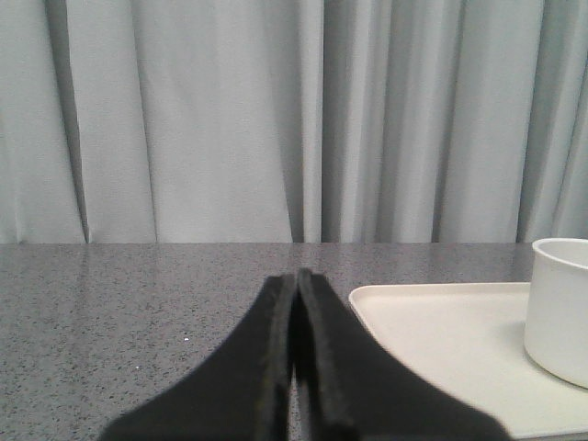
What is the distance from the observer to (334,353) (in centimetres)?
7.8

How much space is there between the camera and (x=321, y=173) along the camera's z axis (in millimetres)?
661

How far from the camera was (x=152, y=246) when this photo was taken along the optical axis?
611mm

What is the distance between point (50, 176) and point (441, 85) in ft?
1.80

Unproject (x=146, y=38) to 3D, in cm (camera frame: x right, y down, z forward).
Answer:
(-19.3, -21.1, 59.0)

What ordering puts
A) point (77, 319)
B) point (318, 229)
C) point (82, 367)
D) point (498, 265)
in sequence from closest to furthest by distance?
1. point (82, 367)
2. point (77, 319)
3. point (498, 265)
4. point (318, 229)

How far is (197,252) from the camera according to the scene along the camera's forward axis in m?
0.59

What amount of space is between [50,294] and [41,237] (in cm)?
18.8

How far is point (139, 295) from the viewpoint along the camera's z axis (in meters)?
0.45

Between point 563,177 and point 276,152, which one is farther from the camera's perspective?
point 563,177

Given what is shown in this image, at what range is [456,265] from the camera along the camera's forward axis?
0.58 meters

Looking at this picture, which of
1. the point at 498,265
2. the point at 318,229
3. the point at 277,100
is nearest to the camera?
the point at 498,265

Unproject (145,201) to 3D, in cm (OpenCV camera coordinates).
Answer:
(-20.3, 0.2, 61.4)

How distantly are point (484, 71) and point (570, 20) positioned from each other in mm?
140

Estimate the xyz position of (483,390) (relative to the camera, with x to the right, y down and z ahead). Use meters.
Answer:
(0.129, 0.130, 0.310)

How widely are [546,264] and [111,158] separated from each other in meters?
0.50

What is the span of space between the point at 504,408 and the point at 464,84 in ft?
1.67

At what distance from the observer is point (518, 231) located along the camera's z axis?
0.72 metres

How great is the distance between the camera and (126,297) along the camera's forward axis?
17.64 inches

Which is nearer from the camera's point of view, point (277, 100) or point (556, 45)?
point (277, 100)

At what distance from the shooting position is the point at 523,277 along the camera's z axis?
21.34 inches

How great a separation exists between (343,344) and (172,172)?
0.57m

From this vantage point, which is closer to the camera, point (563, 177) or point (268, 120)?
point (268, 120)
